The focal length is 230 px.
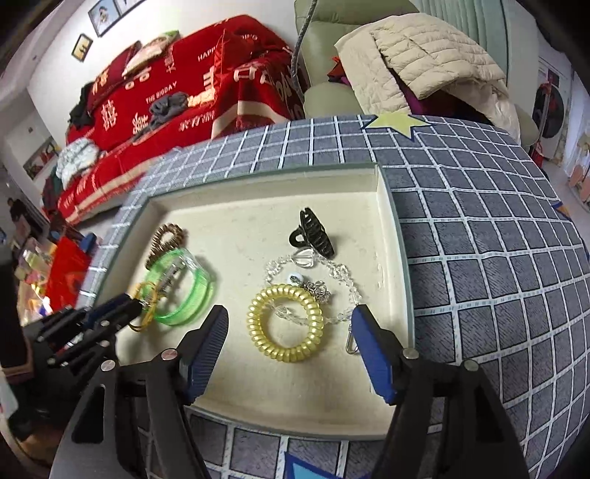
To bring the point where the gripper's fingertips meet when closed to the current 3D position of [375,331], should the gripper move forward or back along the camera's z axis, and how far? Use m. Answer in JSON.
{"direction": "back", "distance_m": 0.041}

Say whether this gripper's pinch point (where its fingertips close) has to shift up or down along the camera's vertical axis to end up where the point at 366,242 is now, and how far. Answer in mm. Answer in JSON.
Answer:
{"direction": "up", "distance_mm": 44}

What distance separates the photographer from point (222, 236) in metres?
0.226

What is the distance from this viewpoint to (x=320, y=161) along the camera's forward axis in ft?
0.874

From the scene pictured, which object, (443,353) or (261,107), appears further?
(261,107)

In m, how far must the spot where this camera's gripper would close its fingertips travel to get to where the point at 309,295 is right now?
0.027

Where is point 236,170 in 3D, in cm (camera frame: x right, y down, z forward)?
(-7.4, -11.6, 30.2)

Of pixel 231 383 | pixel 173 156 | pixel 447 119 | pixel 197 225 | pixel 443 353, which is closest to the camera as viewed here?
pixel 443 353

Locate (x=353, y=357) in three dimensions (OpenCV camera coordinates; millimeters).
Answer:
(43, 70, 136)

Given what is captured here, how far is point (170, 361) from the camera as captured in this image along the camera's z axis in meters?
0.069

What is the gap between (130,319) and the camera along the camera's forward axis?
0.529 ft

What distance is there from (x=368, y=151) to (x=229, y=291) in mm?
236

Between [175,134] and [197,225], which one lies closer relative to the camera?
[197,225]

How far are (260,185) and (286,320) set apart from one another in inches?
5.60

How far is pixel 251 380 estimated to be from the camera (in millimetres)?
140

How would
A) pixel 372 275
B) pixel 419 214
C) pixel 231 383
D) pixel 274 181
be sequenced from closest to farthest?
pixel 231 383, pixel 372 275, pixel 419 214, pixel 274 181

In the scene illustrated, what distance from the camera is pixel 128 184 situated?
3.573 ft

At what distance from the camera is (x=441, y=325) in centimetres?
13.0

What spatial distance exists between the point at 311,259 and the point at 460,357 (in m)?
0.142

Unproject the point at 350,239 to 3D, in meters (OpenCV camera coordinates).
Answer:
(0.053, -0.011, 0.189)

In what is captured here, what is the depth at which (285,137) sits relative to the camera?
12.74 inches

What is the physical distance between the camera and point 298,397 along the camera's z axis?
0.128 m

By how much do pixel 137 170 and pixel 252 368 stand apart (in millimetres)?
1324

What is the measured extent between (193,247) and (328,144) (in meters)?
0.220

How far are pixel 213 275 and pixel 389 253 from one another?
153 millimetres

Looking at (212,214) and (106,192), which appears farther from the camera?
(106,192)

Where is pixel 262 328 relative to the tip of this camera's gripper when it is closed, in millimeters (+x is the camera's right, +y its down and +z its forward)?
(-20, 20, 31)
